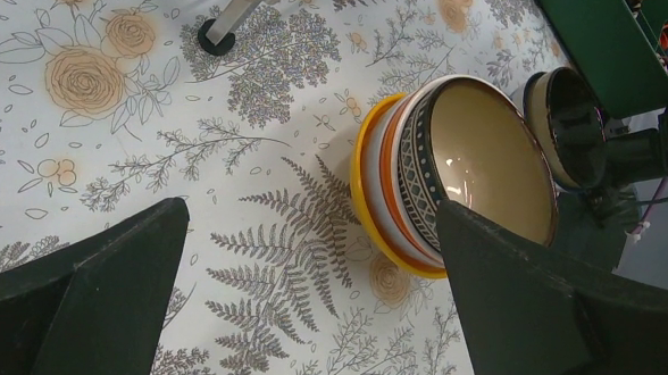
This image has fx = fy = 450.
Operator: Moving the gripper 4 centimeters ahead, are its fingertips carried past the floral table cover seen at (98, 111)?
A) Yes
B) No
Robot: B)
Operator: State whether the floral table cover seen at (98, 111) appears to the right or left of the fingertips in the image.
A) left
B) right
Robot: A)
